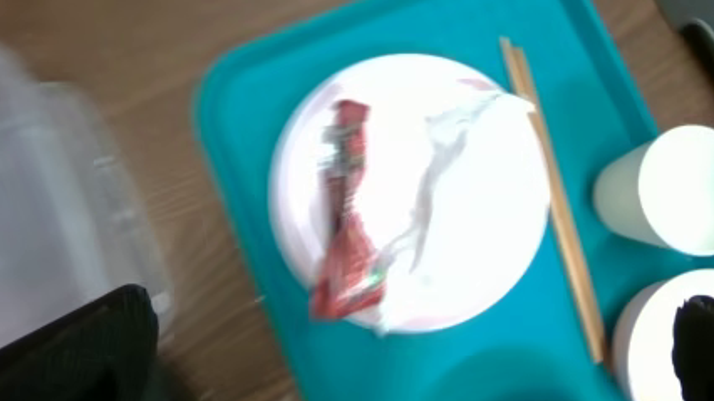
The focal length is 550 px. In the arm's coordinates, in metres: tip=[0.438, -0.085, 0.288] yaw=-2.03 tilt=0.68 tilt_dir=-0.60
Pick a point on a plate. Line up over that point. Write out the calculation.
Plate: pixel (409, 86)
Where the gripper would land: (369, 261)
Error right in the image ≈ 0.026 m
Error up in the image ≈ 0.122 m
Image right, in the arm's axes = (cos(yaw), sin(yaw)) = (cos(-2.03), sin(-2.03)) = (-0.443, -0.896)
Image up, in the arm's axes = (-sin(yaw), cos(yaw)) = (0.896, -0.443)
Move = error right × image right + error up × image up = 0.026 × (-0.443, -0.896) + 0.122 × (0.896, -0.443) = (0.098, -0.077) m
Target = tip + move = (0.438, -0.085) + (0.098, -0.077) = (0.536, -0.162) m
Length of the move = √(0.098² + (-0.077)²) = 0.125 m
Lined up before the move (within 0.02 m)? 0.125 ≥ 0.02, so no
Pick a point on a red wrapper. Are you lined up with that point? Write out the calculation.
Red wrapper: pixel (351, 287)
Where the gripper would land: (369, 261)
Error right in the image ≈ -0.011 m
Error up in the image ≈ -0.016 m
Image right, in the arm's axes = (cos(yaw), sin(yaw)) = (cos(-2.03), sin(-2.03)) = (-0.443, -0.896)
Image up, in the arm's axes = (-sin(yaw), cos(yaw)) = (0.896, -0.443)
Move = error right × image right + error up × image up = -0.011 × (-0.443, -0.896) + (-0.016) × (0.896, -0.443) = (-0.009, 0.017) m
Target = tip + move = (0.438, -0.085) + (-0.009, 0.017) = (0.429, -0.068) m
Length of the move = √((-0.009)² + 0.017²) = 0.019 m
Lined up (within 0.02 m)? 0.019 < 0.02, so yes
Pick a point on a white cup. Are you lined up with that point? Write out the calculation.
White cup: pixel (677, 188)
Where the gripper would land: (369, 261)
Error right in the image ≈ 0.185 m
Error up in the image ≈ 0.045 m
Image right, in the arm's axes = (cos(yaw), sin(yaw)) = (cos(-2.03), sin(-2.03)) = (-0.443, -0.896)
Image up, in the arm's axes = (-sin(yaw), cos(yaw)) = (0.896, -0.443)
Move = error right × image right + error up × image up = 0.185 × (-0.443, -0.896) + 0.045 × (0.896, -0.443) = (-0.042, -0.186) m
Target = tip + move = (0.438, -0.085) + (-0.042, -0.186) = (0.396, -0.271) m
Length of the move = √((-0.042)² + (-0.186)²) = 0.191 m
Lined up (within 0.02 m)? 0.191 ≥ 0.02, so no
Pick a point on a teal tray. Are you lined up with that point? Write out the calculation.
Teal tray: pixel (476, 371)
Where the gripper would land: (369, 261)
Error right in the image ≈ 0.075 m
Error up in the image ≈ -0.075 m
Image right, in the arm's axes = (cos(yaw), sin(yaw)) = (cos(-2.03), sin(-2.03)) = (-0.443, -0.896)
Image up, in the arm's axes = (-sin(yaw), cos(yaw)) = (0.896, -0.443)
Move = error right × image right + error up × image up = 0.075 × (-0.443, -0.896) + (-0.075) × (0.896, -0.443) = (-0.100, -0.034) m
Target = tip + move = (0.438, -0.085) + (-0.100, -0.034) = (0.338, -0.119) m
Length of the move = √((-0.100)² + (-0.034)²) = 0.106 m
Lined up (within 0.02 m)? 0.106 ≥ 0.02, so no
